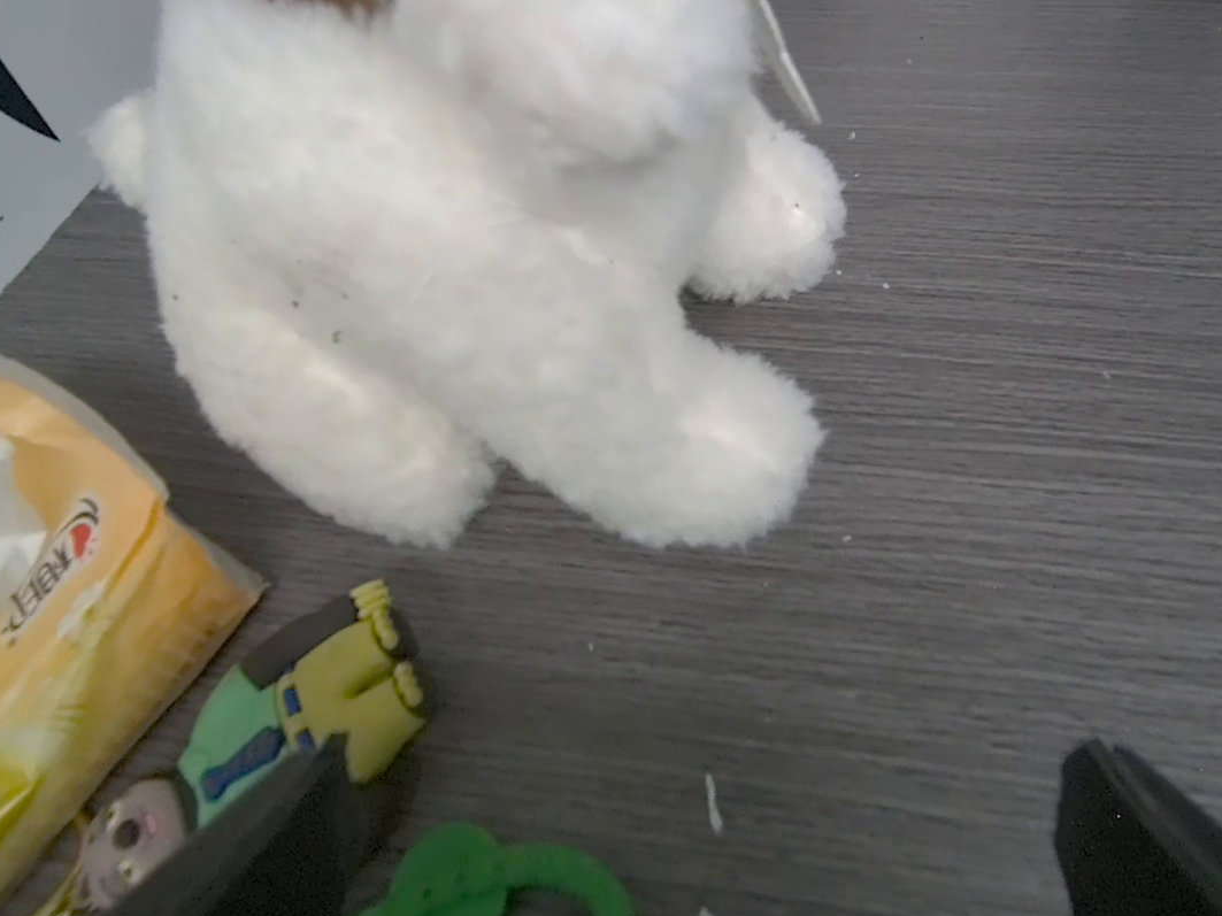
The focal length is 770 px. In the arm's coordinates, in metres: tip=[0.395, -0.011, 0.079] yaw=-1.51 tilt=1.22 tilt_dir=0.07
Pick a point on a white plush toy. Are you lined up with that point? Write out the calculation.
White plush toy: at (445, 144)
Spot straight below the gripper: (693, 906)
Gap right in the image ≈ -0.038 m
Gap up in the image ≈ 0.080 m
Image right, in the arm's axes = (cos(yaw), sin(yaw)) = (cos(-1.51), sin(-1.51)) = (0.061, -0.998)
Image up, in the arm's axes = (-sin(yaw), cos(yaw)) = (0.998, 0.061)
Move = gap right · image right + gap up · image up = -0.038 · (0.061, -0.998) + 0.080 · (0.998, 0.061) = (0.078, 0.043) m
New position = tip + move = (0.395, -0.011) + (0.078, 0.043) = (0.473, 0.032) m
Length of the move = √(0.078² + 0.043²) = 0.089 m
Lined up (within 0.02 m)? 0.089 ≥ 0.02, so no
